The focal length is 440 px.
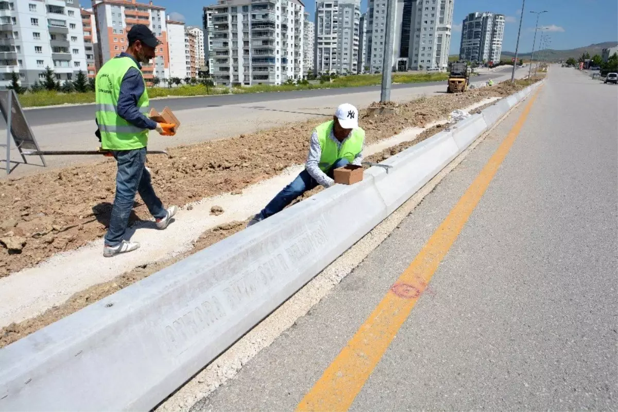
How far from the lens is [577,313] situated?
130 inches

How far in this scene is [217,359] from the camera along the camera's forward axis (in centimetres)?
274

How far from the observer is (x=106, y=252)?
438 centimetres

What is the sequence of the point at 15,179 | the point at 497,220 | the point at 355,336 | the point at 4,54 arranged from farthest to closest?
the point at 4,54
the point at 15,179
the point at 497,220
the point at 355,336

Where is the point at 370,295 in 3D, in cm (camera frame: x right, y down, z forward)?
(50, 73, 357)

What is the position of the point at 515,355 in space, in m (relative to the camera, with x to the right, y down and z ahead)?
(1.34, 0.97, 2.81)

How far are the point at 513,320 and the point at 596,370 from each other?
613mm

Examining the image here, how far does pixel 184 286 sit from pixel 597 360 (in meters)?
2.62

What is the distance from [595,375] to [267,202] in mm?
4404

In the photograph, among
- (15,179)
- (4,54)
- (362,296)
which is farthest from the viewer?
(4,54)

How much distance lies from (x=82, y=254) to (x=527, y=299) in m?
4.25

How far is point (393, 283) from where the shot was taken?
3.77m

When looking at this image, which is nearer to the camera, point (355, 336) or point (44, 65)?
point (355, 336)

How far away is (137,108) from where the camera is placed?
13.7 feet

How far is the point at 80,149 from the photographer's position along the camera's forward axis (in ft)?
33.7

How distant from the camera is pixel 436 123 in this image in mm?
15086

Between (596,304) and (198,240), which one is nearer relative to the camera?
(596,304)

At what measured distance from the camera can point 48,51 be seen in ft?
245

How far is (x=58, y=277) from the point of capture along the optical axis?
158 inches

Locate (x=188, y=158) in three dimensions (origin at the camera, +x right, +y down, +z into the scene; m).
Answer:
(-2.31, -0.92, 8.33)

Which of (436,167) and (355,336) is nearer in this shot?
(355,336)

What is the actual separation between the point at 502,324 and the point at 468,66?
4375 centimetres

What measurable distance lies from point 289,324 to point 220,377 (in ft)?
2.32
